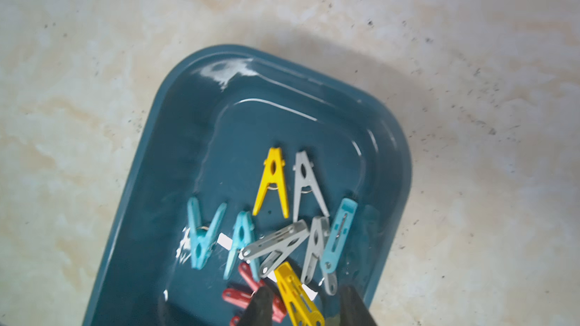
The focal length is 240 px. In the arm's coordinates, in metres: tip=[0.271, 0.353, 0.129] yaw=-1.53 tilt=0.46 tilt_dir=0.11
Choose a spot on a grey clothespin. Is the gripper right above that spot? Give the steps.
Grey clothespin: at (306, 180)
Spot straight below the gripper: (313, 213)
Error right in the image: about -0.006 m
Error up in the image: about 0.027 m
Image right, in the arm's axes = (cos(yaw), sin(yaw)) = (cos(-1.53), sin(-1.53)) = (0.041, -0.999)
Image up, in the arm's axes = (-sin(yaw), cos(yaw)) = (0.999, 0.041)
Move = error right * image right + error up * image up = -0.006 * (0.041, -0.999) + 0.027 * (0.999, 0.041) = (0.027, 0.007) m
Goal = tip + move = (0.271, 0.353) + (0.027, 0.007) = (0.298, 0.360) m
Length of the move = sqrt(0.027^2 + 0.007^2) = 0.028 m
Lined up (within 0.02 m)? 0.028 >= 0.02, so no
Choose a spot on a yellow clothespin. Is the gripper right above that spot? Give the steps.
Yellow clothespin: at (304, 313)
Spot straight below the gripper: (313, 213)
Error right in the image: about -0.006 m
Error up in the image: about -0.073 m
Image right, in the arm's axes = (cos(yaw), sin(yaw)) = (cos(-1.53), sin(-1.53)) = (0.041, -0.999)
Image up, in the arm's axes = (-sin(yaw), cos(yaw)) = (0.999, 0.041)
Move = error right * image right + error up * image up = -0.006 * (0.041, -0.999) + (-0.073) * (0.999, 0.041) = (-0.073, 0.003) m
Goal = tip + move = (0.271, 0.353) + (-0.073, 0.003) = (0.198, 0.356) m
Length of the move = sqrt((-0.073)^2 + 0.003^2) = 0.073 m
Lined up (within 0.02 m)? 0.073 >= 0.02, so no
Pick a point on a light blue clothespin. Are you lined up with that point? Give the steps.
Light blue clothespin: at (203, 237)
Spot straight below the gripper: (313, 213)
Error right in the image: about -0.093 m
Error up in the image: about -0.019 m
Image right, in the arm's axes = (cos(yaw), sin(yaw)) = (cos(-1.53), sin(-1.53)) = (0.041, -0.999)
Image up, in the arm's axes = (-sin(yaw), cos(yaw)) = (0.999, 0.041)
Move = error right * image right + error up * image up = -0.093 * (0.041, -0.999) + (-0.019) * (0.999, 0.041) = (-0.023, 0.092) m
Goal = tip + move = (0.271, 0.353) + (-0.023, 0.092) = (0.248, 0.445) m
Length of the move = sqrt((-0.023)^2 + 0.092^2) = 0.095 m
Lined up (within 0.02 m)? 0.095 >= 0.02, so no
